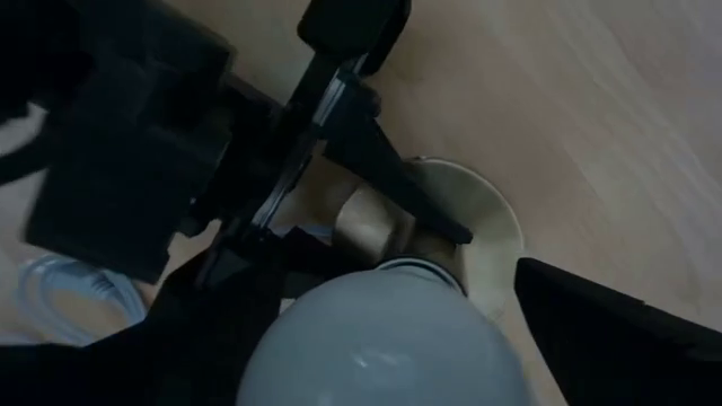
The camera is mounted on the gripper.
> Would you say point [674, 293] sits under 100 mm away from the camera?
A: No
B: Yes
A: No
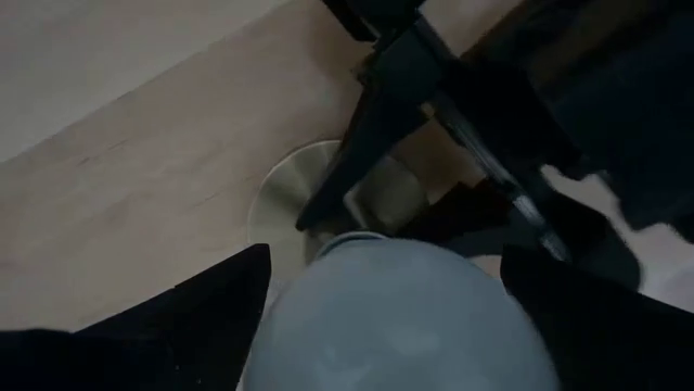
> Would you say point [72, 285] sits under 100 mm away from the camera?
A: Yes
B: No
B: No
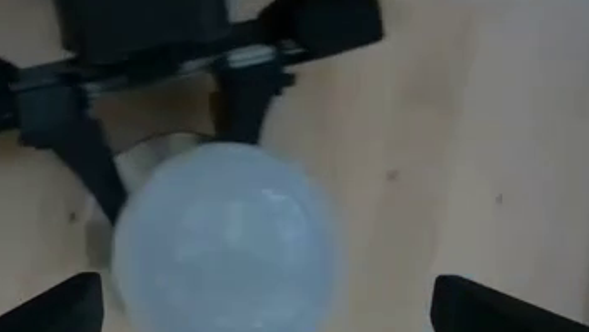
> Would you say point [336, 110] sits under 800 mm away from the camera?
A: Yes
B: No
A: Yes
